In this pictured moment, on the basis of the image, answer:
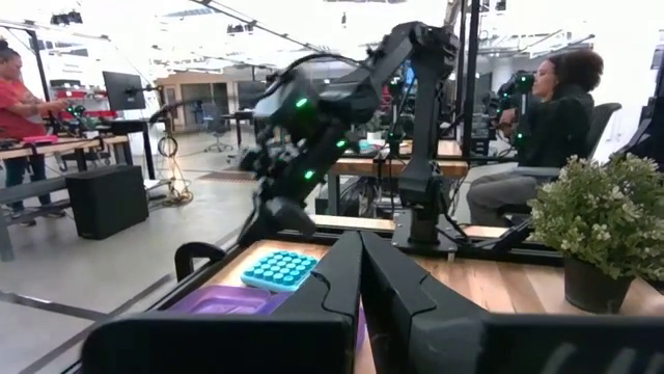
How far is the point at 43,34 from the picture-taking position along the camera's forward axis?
451.6cm

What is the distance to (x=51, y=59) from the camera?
4628mm

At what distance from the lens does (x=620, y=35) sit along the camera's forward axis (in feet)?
13.731

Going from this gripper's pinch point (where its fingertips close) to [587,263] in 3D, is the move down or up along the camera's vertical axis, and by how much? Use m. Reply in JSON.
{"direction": "down", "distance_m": 0.082}

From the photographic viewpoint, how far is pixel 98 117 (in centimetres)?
365.3

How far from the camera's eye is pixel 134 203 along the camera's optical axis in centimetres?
334.6

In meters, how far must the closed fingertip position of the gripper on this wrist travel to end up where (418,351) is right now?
0.055

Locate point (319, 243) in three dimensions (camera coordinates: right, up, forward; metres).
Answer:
(-0.034, -0.119, 0.743)

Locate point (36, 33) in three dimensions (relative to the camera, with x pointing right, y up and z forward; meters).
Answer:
(-3.983, 2.086, 4.461)

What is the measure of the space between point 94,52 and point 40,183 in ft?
9.159

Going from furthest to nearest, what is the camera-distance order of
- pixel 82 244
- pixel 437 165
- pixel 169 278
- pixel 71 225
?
pixel 71 225
pixel 82 244
pixel 169 278
pixel 437 165

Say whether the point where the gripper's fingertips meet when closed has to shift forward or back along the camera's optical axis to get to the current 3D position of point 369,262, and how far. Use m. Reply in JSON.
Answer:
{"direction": "back", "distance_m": 0.026}

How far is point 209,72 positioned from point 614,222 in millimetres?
6020

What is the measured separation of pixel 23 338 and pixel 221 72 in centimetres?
465.7

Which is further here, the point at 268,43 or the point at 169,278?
the point at 268,43

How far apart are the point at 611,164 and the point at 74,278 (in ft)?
9.949

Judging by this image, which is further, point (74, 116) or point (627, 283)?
point (74, 116)

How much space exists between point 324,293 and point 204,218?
3.694 metres

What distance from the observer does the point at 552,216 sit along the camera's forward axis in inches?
18.20

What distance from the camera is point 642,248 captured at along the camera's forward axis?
391 mm

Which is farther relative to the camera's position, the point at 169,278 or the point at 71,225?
the point at 71,225

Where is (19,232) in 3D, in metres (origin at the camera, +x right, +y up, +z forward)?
(-3.083, -0.415, 3.255)

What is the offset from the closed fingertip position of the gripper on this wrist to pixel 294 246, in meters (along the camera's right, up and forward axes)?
(-0.097, -0.104, 0.621)

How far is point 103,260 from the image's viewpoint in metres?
2.660

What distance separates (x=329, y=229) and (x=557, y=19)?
5.460 metres

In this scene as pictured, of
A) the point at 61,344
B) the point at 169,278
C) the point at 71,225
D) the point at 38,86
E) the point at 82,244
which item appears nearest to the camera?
the point at 61,344

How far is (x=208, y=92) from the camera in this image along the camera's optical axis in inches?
222.15
